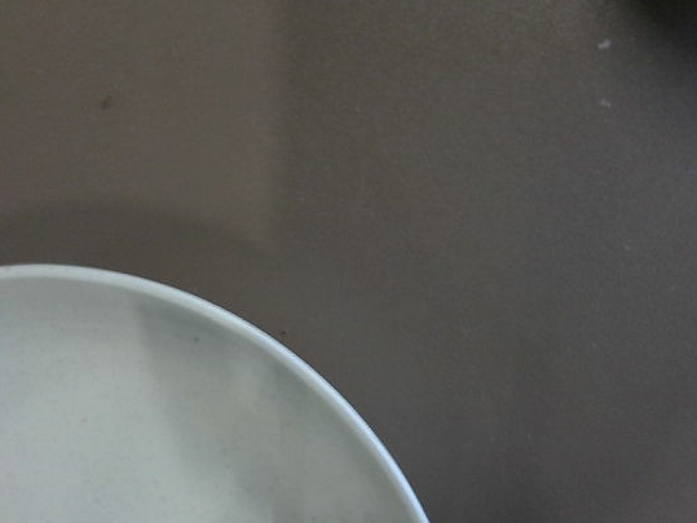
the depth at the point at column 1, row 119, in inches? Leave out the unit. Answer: 6.8
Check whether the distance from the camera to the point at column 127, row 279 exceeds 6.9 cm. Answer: Yes.
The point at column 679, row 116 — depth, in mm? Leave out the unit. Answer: 147
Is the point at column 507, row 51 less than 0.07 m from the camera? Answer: No.
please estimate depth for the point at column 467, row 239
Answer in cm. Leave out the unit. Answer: 15.6
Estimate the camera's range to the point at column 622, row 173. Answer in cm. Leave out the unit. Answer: 15.0
